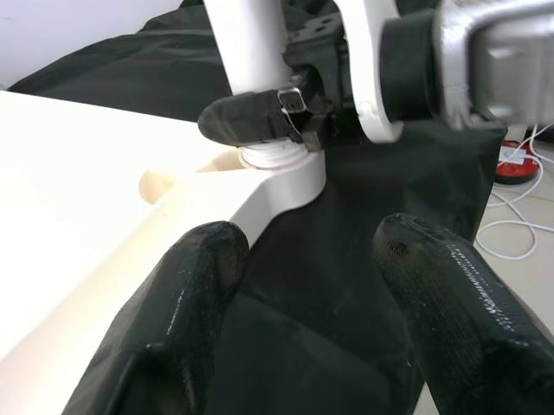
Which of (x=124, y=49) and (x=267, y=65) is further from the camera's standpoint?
(x=124, y=49)

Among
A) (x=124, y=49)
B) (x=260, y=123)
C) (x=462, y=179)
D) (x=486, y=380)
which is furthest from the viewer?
(x=124, y=49)

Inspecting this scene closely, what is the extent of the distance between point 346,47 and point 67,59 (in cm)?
51.5

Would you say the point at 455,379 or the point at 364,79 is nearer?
the point at 455,379

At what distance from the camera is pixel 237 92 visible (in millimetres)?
199

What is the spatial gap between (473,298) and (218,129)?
16.6 centimetres

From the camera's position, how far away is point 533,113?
139 millimetres

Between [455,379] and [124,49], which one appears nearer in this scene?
[455,379]

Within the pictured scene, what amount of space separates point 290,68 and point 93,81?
399 millimetres

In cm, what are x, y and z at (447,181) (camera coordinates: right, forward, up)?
(11.6, 23.9, 1.7)

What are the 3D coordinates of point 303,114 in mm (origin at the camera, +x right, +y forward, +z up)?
(12, 173, 45)

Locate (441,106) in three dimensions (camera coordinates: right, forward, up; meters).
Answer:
(0.071, 0.153, 0.043)

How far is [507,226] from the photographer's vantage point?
0.957m

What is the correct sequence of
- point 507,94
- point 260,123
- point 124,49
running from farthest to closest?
point 124,49 → point 260,123 → point 507,94

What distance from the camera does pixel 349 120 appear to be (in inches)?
6.73

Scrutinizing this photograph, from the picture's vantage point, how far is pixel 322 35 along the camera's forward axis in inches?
6.24

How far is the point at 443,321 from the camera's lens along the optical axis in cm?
6.7

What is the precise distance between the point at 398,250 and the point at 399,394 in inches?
4.06

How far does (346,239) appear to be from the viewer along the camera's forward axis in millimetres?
222

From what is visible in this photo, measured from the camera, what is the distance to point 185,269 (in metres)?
0.067

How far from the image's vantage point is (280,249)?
0.747ft

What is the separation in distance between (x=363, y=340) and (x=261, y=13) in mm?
171

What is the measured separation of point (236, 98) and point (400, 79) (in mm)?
85
